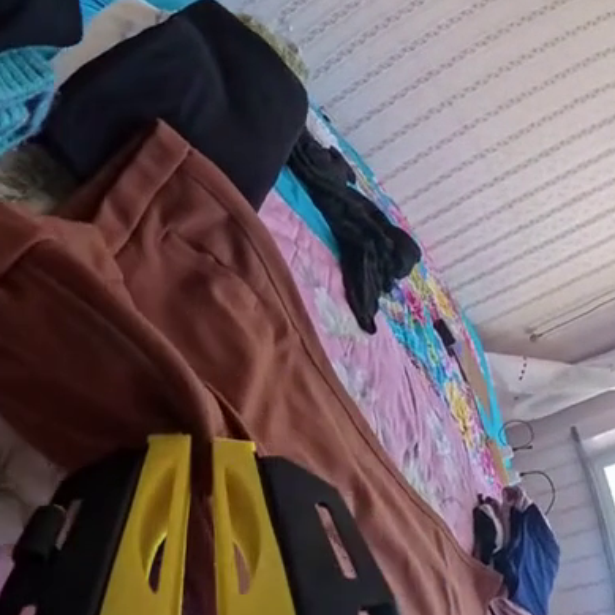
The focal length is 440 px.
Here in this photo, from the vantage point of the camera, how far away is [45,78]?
0.642ft

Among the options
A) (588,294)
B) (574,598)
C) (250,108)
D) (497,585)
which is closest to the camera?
(250,108)

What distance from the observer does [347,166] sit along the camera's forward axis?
51.56 inches

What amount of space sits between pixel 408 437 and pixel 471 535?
1.093 ft

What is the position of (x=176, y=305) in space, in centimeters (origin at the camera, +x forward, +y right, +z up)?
(37.3, -11.2, 0.4)

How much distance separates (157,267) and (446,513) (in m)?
0.710

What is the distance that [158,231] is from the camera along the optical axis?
37.2cm

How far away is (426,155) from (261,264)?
5.051 ft

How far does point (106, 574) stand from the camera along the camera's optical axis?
0.207ft

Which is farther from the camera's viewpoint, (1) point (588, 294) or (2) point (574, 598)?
(1) point (588, 294)

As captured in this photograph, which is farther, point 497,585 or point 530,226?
point 530,226

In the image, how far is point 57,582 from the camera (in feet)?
0.191

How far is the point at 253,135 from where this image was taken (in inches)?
17.81

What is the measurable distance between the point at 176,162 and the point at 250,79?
0.562 feet

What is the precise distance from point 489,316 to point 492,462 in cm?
97.4

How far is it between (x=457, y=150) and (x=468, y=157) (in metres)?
0.054

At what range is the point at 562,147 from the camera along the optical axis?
1698 millimetres

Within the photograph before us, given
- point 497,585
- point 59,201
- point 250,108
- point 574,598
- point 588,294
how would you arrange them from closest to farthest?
point 59,201
point 250,108
point 497,585
point 574,598
point 588,294

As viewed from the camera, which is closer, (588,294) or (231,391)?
(231,391)

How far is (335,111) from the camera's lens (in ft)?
5.586

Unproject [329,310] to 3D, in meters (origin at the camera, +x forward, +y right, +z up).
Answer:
(0.695, 0.034, -0.004)

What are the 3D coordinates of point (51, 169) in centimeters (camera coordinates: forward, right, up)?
(34.6, -21.4, 13.4)

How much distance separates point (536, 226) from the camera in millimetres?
1916
